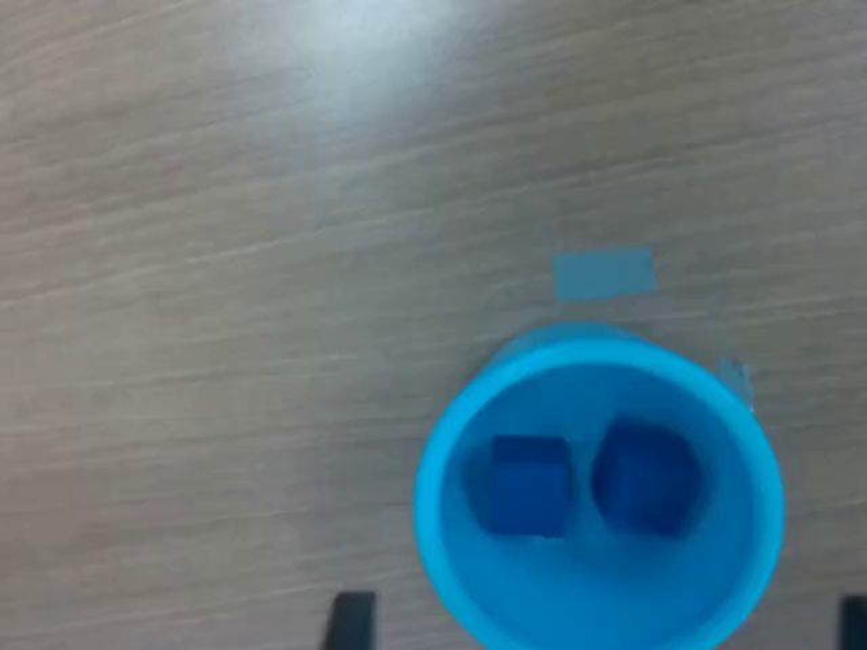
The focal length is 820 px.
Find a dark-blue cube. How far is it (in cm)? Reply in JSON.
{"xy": [529, 488], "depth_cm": 27.3}
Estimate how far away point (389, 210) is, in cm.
29.1
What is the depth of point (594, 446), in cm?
29.3
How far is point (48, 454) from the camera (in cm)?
32.3
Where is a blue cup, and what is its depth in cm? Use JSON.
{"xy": [600, 588], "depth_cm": 27.0}
